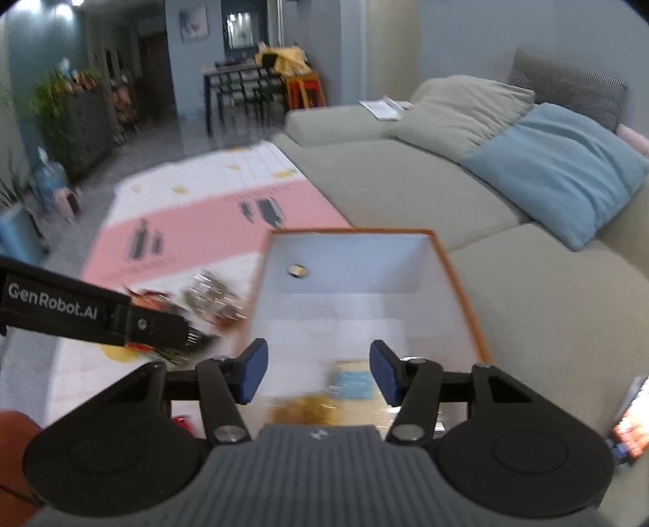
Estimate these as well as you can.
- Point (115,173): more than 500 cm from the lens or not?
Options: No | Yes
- No
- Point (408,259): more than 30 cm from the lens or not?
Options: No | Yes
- Yes
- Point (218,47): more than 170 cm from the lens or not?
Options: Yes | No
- Yes
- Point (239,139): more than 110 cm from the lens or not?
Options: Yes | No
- Yes
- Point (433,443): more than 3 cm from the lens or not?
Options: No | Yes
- Yes
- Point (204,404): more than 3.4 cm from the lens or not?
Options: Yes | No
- Yes
